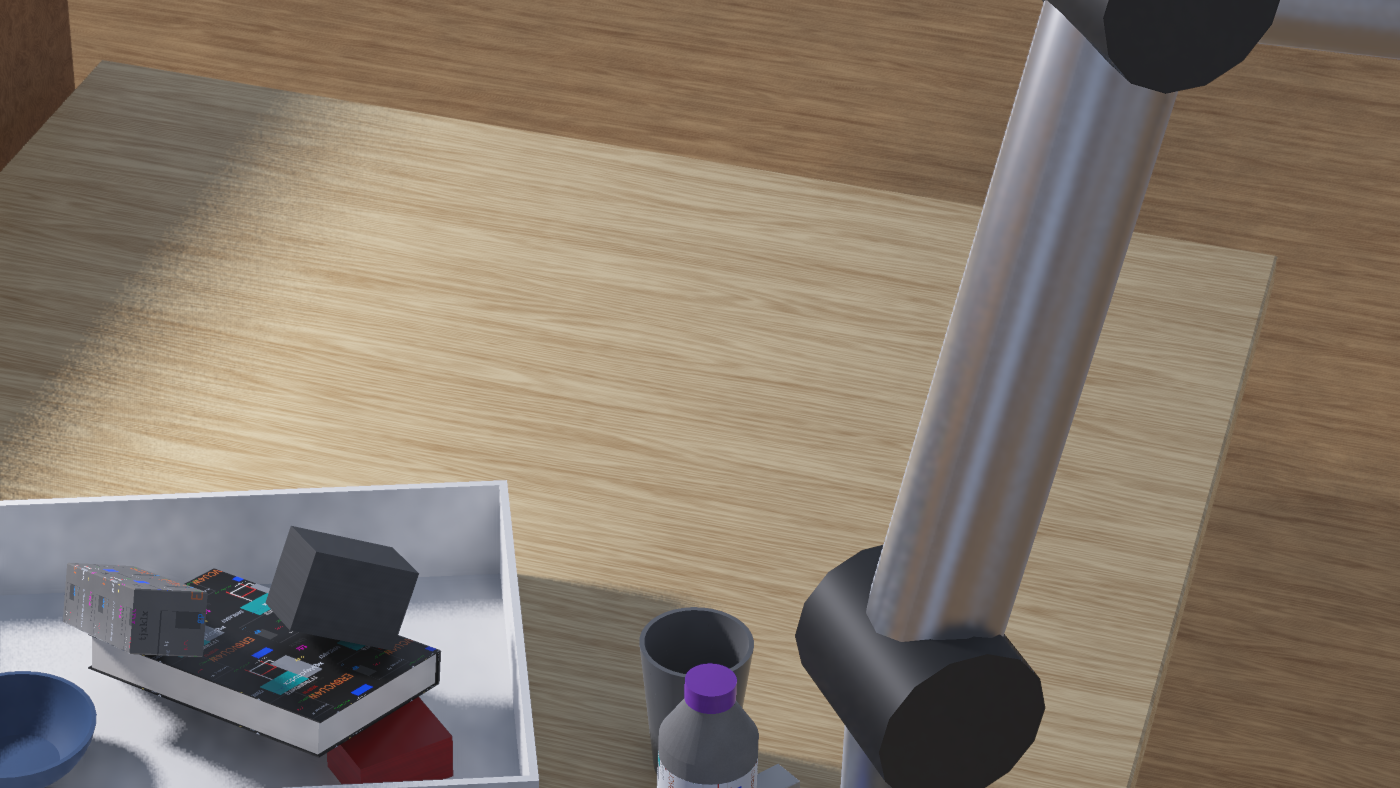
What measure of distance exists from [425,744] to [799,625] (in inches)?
10.99

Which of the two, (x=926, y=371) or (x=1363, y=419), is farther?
(x=1363, y=419)

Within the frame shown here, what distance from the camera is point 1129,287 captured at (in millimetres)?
2593

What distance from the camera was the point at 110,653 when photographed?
2101mm

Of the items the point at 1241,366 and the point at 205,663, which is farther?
the point at 1241,366

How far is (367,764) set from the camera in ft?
6.753

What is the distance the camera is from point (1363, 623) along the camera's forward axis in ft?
10.732

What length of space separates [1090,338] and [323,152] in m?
1.086

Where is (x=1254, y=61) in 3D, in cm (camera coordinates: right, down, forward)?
(67.8, -40.6, 419.8)

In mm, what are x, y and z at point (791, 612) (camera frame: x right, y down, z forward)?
(60, 143, 2249)

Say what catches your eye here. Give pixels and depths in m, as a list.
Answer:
- book (277, 672): 2.076 m

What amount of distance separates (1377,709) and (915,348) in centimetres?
86.2

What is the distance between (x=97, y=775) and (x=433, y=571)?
0.282 meters

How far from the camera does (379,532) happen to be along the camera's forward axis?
7.353ft

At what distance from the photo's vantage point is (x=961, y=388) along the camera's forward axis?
179.0cm

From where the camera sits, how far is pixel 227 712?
2.063 meters

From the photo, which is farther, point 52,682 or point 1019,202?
point 52,682

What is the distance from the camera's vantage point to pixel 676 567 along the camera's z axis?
2286mm
